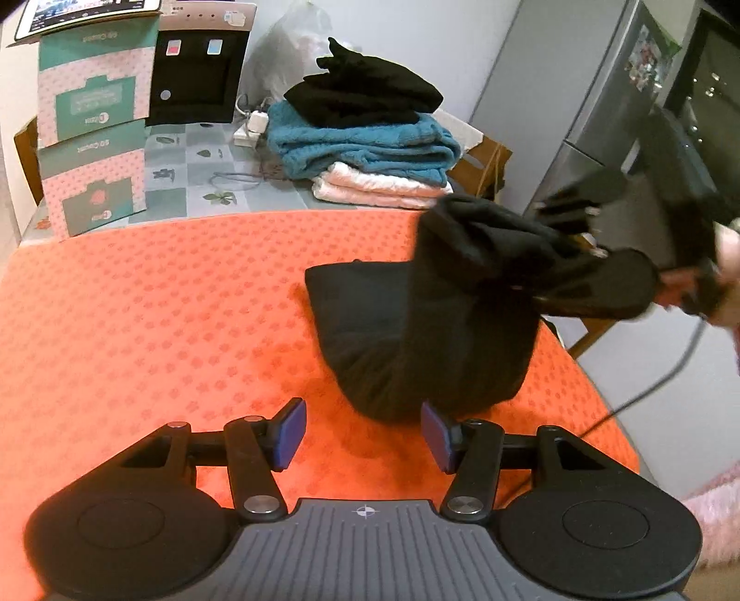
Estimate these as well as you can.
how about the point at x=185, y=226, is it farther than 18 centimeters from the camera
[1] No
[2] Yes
2
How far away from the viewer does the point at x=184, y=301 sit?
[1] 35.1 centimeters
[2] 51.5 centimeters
1
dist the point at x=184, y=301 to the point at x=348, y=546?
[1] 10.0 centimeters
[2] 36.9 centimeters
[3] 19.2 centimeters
2
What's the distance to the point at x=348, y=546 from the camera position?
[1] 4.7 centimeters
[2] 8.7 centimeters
1
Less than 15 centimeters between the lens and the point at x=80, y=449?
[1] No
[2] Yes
1
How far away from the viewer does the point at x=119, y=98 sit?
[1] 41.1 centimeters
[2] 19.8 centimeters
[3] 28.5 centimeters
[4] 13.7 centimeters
3
